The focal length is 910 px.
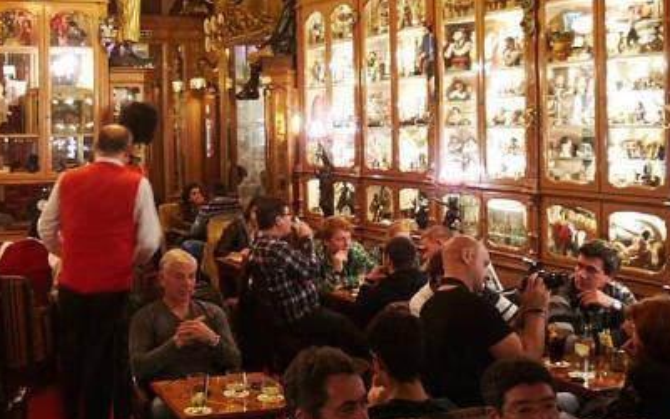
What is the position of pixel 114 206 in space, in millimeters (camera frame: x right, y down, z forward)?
(-1299, -16, 5279)

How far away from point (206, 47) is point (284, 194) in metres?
3.34

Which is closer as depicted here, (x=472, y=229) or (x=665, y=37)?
(x=665, y=37)

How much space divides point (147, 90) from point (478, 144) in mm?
7326

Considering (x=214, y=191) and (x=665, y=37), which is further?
(x=214, y=191)

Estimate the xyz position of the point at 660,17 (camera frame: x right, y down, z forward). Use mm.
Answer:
(1911, -1169, 5919)

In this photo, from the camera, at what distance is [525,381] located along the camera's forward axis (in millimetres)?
2870

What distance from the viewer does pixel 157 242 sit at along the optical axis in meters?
5.52

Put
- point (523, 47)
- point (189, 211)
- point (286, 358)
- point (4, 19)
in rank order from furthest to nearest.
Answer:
point (189, 211)
point (4, 19)
point (523, 47)
point (286, 358)

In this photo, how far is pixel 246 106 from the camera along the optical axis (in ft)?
42.1

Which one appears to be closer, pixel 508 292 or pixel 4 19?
pixel 508 292

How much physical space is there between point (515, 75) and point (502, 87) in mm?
166

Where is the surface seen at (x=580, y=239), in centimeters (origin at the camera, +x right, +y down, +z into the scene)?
(159, 18, 655)

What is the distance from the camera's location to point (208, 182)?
44.7 ft

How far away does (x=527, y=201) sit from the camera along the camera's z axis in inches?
272

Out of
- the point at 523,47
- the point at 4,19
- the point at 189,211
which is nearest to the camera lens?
the point at 523,47

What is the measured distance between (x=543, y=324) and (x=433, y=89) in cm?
325

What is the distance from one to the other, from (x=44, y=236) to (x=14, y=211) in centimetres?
458

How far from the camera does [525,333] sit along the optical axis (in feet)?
16.2

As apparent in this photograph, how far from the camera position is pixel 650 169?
6024 millimetres

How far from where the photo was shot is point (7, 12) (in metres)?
9.34

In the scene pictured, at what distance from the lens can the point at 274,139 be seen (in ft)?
35.7

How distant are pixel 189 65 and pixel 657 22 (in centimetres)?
851
